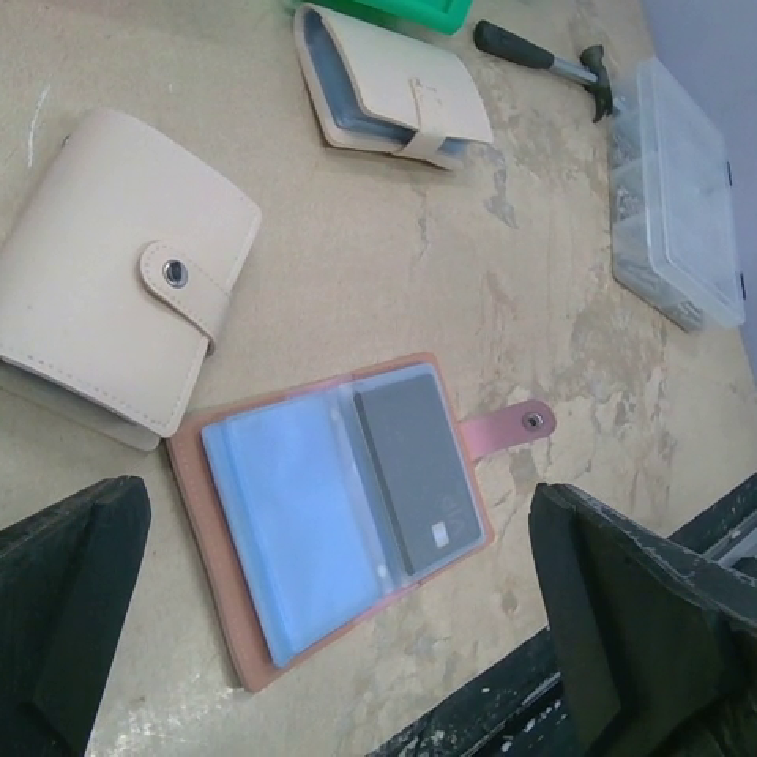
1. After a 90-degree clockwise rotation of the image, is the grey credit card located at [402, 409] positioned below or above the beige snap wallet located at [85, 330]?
Below.
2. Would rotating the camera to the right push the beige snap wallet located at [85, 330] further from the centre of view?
Yes.
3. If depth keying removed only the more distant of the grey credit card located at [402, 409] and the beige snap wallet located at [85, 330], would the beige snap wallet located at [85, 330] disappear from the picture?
No.
